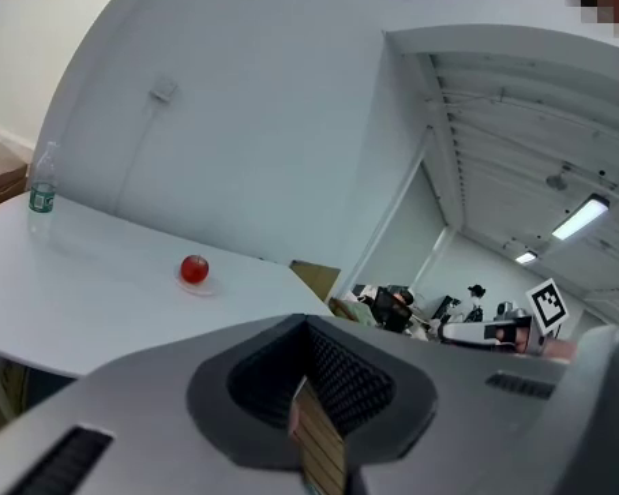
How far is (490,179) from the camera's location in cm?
226.7

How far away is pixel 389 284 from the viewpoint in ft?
12.269

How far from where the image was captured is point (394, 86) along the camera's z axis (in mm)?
1190

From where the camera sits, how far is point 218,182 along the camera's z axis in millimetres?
826

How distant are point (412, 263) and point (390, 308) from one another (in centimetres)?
241.1

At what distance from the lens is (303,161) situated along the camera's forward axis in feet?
3.454

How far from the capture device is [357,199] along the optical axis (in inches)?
60.60

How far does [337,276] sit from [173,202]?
143.8cm

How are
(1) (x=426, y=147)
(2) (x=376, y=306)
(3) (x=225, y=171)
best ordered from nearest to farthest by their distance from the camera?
(3) (x=225, y=171) → (1) (x=426, y=147) → (2) (x=376, y=306)

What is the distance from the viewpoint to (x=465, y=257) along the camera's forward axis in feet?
15.200

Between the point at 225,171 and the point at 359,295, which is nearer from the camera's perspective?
the point at 225,171

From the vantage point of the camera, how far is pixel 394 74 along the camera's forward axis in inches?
44.47

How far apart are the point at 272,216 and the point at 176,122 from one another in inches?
25.69

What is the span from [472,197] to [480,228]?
1.810 metres

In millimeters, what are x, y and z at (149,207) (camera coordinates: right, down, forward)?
(-642, -143, 686)

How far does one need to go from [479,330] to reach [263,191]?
0.979m

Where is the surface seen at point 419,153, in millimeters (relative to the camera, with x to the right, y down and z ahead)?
(1133, -936, 1821)

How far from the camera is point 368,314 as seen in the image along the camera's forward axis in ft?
5.606

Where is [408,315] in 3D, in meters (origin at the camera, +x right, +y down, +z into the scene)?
(1.027, 0.730, 2.026)

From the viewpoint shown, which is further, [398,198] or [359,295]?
[359,295]

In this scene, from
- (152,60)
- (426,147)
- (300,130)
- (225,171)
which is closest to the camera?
(152,60)

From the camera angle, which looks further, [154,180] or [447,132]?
[447,132]

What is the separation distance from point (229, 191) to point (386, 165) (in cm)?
130.9
